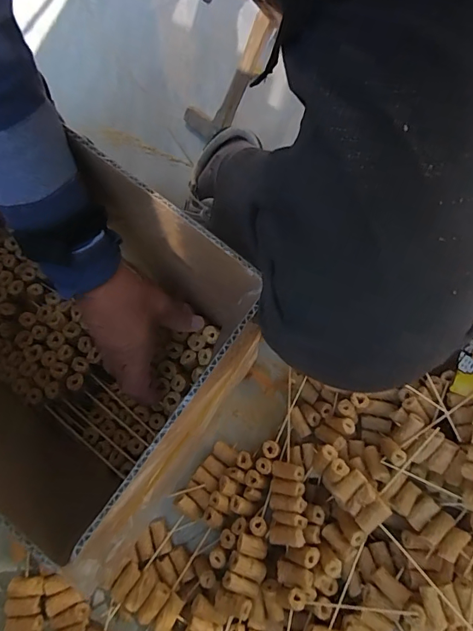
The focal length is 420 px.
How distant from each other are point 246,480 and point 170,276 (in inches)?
10.42

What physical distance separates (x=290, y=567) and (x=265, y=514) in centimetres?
6.1

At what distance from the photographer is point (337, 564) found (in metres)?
0.45

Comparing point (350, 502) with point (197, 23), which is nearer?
point (350, 502)

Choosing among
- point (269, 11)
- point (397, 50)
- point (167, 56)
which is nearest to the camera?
point (397, 50)

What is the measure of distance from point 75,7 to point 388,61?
2.611 feet

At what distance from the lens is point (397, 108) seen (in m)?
0.21

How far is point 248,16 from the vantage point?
2.494ft

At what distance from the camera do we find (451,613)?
1.369ft

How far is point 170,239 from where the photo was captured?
32.4 cm

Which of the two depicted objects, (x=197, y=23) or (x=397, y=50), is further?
(x=197, y=23)

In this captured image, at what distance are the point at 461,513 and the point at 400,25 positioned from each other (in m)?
0.47

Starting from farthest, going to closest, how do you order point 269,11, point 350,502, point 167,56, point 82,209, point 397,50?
point 167,56, point 269,11, point 350,502, point 82,209, point 397,50

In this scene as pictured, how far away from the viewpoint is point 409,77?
0.728ft

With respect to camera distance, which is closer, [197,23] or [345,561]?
[345,561]

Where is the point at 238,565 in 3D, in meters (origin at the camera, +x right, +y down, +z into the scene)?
(0.002, 0.270, 0.471)

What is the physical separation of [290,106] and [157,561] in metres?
0.71

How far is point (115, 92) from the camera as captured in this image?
28.51 inches

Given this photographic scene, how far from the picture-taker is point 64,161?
29.0 cm

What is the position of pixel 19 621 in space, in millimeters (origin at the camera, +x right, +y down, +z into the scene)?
(-239, 336, 480)

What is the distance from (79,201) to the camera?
31.3cm

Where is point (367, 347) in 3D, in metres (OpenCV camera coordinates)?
(0.068, 0.016, 0.219)

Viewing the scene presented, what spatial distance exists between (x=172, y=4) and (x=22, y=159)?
2.307ft
